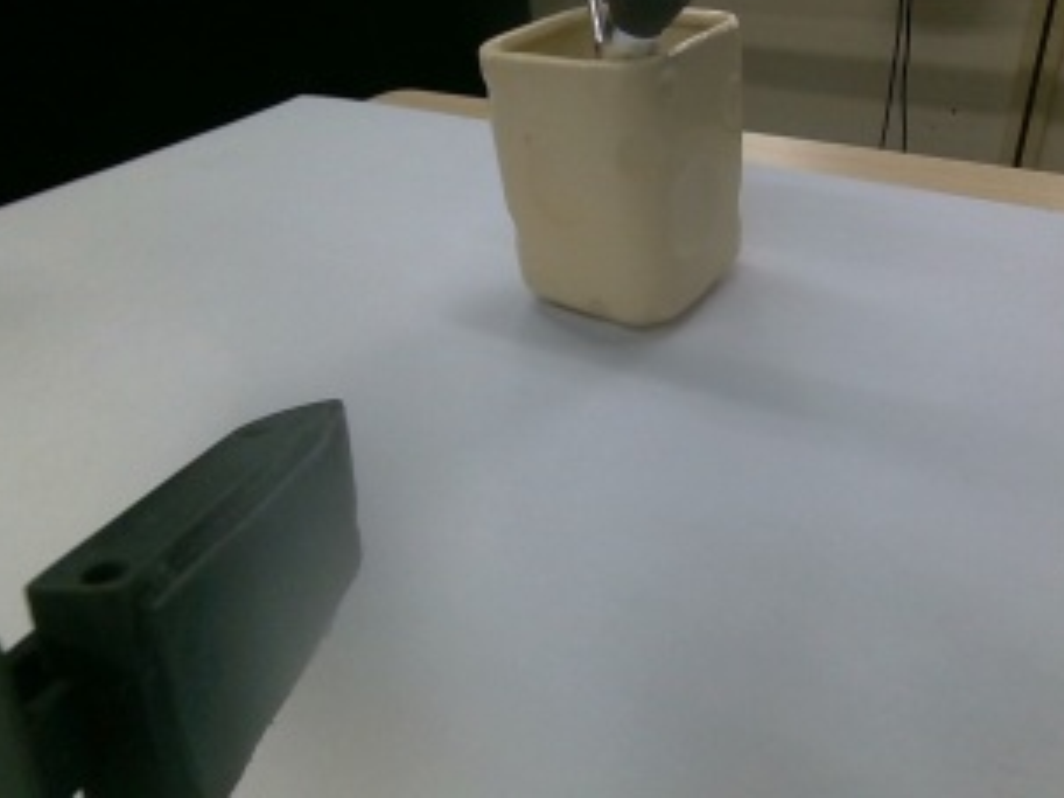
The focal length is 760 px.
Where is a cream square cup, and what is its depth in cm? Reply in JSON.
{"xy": [614, 127], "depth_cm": 25.8}
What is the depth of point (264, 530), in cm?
7.0
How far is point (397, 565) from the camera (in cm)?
22.6
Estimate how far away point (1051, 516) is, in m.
0.221
